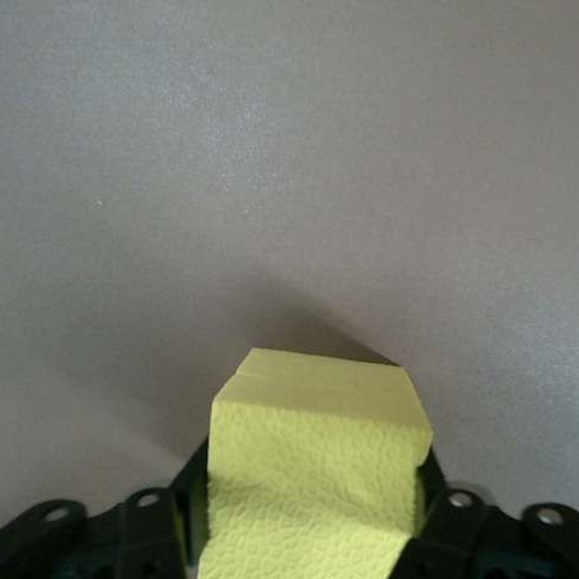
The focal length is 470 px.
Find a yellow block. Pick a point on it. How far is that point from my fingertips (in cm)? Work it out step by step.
Where the fingertips would meet: at (317, 471), depth: about 16.4 cm
Yellow block: at (320, 440), depth: about 12.9 cm
Forward = object depth - fingertip depth = 12.9 - 16.4 = -3.5 cm
Right of the fingertips: about 0.3 cm
Down from the fingertips: about -2.2 cm
Distance = sqrt(forward^2 + right^2 + down^2) = sqrt((-3.5)^2 + 0.3^2 + (-2.2)^2) = 4.1 cm
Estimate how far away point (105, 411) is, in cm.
18.9
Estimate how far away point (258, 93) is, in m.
0.174
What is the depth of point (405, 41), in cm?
17.3
